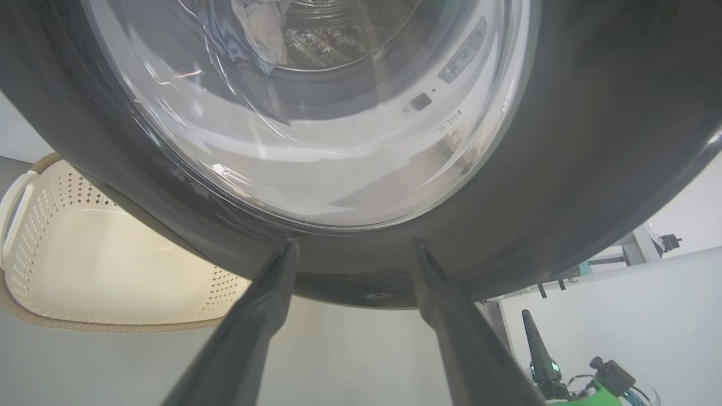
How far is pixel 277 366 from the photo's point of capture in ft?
1.66

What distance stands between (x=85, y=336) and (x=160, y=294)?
0.356ft

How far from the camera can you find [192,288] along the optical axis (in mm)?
498

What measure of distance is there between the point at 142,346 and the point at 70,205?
234mm

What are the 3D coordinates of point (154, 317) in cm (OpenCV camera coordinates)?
(-33.6, 19.8, 44.0)

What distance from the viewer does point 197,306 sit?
0.49m

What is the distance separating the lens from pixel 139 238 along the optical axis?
0.47m

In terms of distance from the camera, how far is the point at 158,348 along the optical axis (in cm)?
41.9

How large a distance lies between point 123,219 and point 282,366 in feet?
1.26

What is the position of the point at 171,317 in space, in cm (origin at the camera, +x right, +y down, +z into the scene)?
(-31.8, 20.4, 45.6)

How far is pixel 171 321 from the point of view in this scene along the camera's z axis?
45.3 cm

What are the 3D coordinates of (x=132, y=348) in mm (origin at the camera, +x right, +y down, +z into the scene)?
(-340, 228, 397)

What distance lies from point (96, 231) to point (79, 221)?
3.0cm

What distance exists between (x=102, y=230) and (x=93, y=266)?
57 millimetres

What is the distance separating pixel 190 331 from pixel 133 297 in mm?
106

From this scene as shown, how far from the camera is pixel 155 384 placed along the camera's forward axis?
0.40 m

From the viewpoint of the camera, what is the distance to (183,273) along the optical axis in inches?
19.67

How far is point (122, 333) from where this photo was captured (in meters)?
0.40
